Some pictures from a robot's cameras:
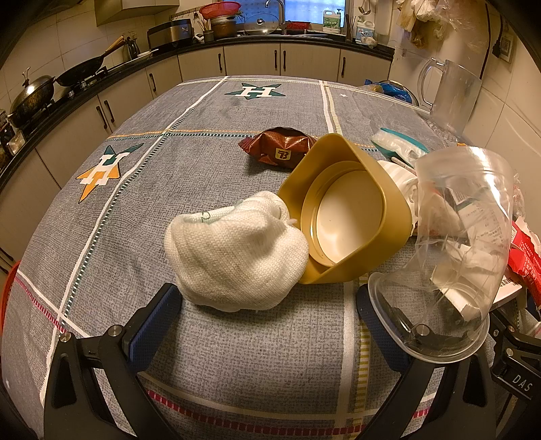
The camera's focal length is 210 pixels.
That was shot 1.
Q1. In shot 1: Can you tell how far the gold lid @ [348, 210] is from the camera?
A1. 11.1 centimetres

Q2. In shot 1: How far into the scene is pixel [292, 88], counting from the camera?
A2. 31.5 centimetres

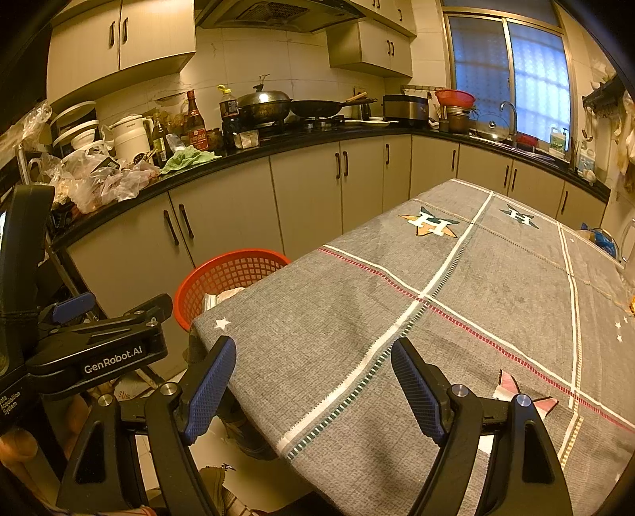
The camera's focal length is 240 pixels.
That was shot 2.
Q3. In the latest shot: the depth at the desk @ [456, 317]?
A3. 20.5 centimetres

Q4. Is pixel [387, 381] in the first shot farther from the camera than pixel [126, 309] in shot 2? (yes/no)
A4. no

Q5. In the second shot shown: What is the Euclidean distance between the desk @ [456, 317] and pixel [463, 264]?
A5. 9.8 centimetres

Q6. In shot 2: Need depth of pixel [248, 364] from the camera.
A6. 18.3 centimetres

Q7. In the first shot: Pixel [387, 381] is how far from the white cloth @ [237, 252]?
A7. 11.0 centimetres

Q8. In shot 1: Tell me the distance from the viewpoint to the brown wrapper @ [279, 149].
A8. 15.5 centimetres

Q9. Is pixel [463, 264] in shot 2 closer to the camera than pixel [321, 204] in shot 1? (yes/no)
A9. no

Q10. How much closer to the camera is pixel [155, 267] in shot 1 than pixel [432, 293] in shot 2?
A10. 11.4 centimetres

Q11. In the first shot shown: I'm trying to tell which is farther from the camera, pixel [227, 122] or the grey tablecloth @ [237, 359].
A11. pixel [227, 122]

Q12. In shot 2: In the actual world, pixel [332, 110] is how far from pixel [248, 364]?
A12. 135.9 centimetres

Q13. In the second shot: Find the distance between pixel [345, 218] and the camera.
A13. 124.7 centimetres

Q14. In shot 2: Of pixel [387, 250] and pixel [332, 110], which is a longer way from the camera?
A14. pixel [332, 110]

